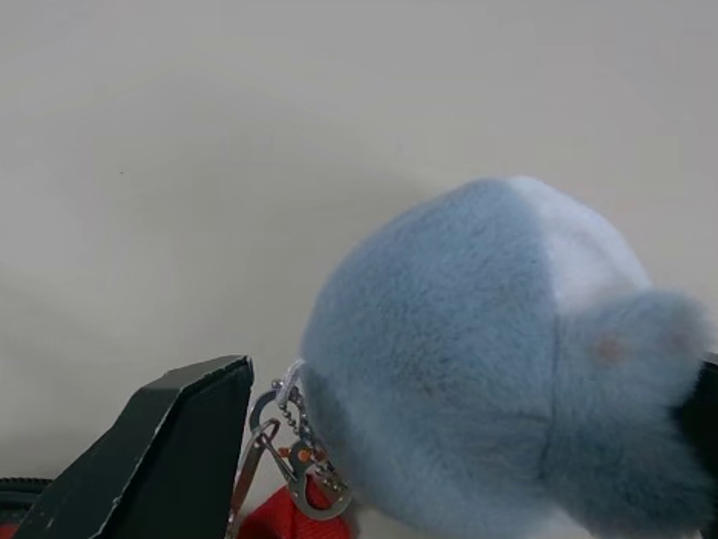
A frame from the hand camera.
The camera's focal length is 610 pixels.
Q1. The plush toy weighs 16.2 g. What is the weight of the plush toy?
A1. 16.2 g

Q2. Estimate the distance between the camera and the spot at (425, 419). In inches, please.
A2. 3.5 in

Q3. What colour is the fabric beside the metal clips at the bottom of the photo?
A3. Red

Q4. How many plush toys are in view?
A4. There is one plush toy.

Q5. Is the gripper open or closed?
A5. Open, around the plush

